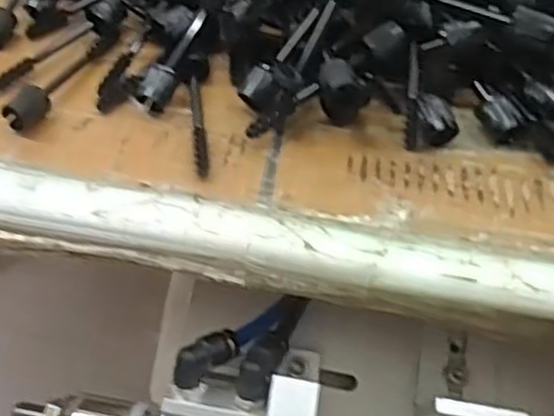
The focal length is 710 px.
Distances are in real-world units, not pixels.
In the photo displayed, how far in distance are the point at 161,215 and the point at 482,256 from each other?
0.128 metres

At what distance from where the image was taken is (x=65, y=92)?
0.359 metres

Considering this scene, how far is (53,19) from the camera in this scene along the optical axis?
40.4 centimetres

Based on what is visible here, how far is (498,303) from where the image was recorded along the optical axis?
0.915 ft

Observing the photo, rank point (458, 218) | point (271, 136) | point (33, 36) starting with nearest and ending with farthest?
1. point (458, 218)
2. point (271, 136)
3. point (33, 36)

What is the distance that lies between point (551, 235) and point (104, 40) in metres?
0.249

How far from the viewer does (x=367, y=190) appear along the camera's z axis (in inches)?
12.75

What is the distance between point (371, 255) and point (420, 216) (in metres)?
0.041

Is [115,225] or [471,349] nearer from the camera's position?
[115,225]

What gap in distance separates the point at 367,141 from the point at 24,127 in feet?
0.553

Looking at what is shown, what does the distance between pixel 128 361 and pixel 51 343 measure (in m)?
0.050

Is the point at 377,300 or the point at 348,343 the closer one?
the point at 377,300

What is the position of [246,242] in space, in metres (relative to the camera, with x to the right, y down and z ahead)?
(-0.013, 0.014, 0.288)

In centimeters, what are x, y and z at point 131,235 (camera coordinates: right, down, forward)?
(-6.0, 1.1, 29.3)

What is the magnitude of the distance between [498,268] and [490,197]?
0.175 ft

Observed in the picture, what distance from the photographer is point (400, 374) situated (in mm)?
370

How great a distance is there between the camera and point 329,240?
0.942 ft

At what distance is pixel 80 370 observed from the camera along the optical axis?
43.6cm

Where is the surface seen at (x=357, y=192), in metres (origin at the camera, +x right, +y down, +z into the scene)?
(0.036, -0.007, 0.323)

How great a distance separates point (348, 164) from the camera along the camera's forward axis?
1.102 feet

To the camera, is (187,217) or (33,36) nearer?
(187,217)

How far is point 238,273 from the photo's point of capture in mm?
292

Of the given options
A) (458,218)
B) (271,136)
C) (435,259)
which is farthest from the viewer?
(271,136)
